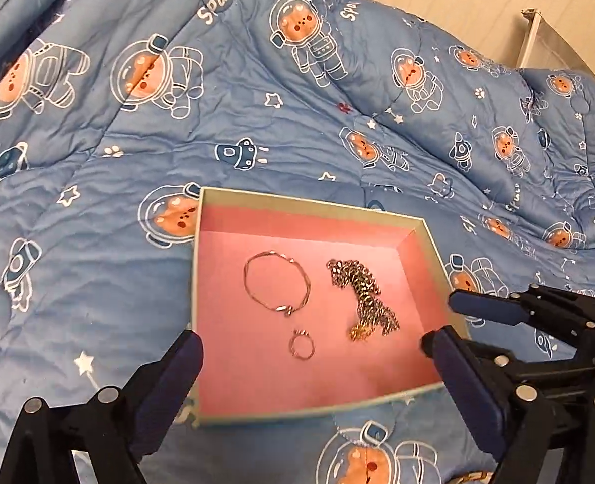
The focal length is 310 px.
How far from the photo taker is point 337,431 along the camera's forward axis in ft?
0.588

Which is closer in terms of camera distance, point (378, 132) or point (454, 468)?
point (454, 468)

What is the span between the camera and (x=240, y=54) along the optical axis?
1.017 feet

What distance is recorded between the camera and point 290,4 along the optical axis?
291 mm

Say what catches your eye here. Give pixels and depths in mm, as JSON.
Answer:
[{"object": "pink-lined box", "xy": [309, 208], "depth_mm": 237}]

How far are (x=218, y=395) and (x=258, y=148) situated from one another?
0.845ft

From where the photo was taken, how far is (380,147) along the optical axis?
1.383 ft

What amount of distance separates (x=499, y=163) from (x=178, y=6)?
556 mm

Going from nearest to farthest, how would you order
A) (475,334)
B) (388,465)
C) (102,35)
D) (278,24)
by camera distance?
(388,465) < (102,35) < (475,334) < (278,24)

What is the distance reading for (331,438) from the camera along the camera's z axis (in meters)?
0.174

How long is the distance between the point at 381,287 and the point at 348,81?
0.930ft

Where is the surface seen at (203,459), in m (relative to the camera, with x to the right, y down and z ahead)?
(-0.057, 0.125, 0.140)

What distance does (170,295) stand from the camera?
0.198m

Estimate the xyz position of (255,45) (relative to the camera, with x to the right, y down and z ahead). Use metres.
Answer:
(-0.055, -0.237, 0.316)

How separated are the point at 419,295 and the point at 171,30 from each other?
359 millimetres

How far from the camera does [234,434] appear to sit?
0.156 meters

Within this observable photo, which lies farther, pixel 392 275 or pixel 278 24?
pixel 278 24

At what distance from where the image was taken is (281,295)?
0.230 m
